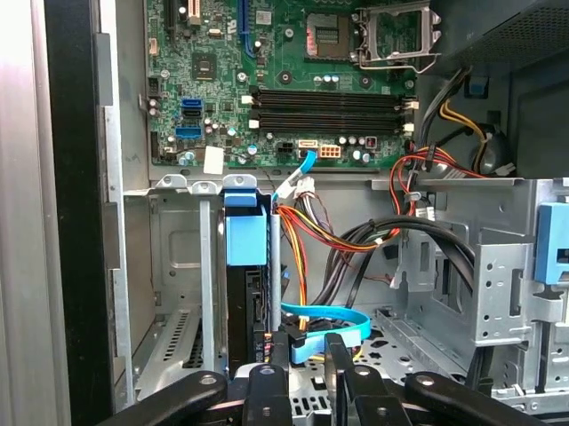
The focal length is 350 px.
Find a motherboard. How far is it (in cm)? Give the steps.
Position in the image: (260, 80)
Endpoints: (148, 84), (414, 84)
Size in the image = 414 - 148 = 266 px
Physical size: about 24.3 cm
Distance = focal length * physical size / size in the image = 350 * 24.3 / 266 = 32.0 cm
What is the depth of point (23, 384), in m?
0.33
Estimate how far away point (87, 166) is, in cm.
15.7
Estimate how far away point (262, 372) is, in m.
0.11
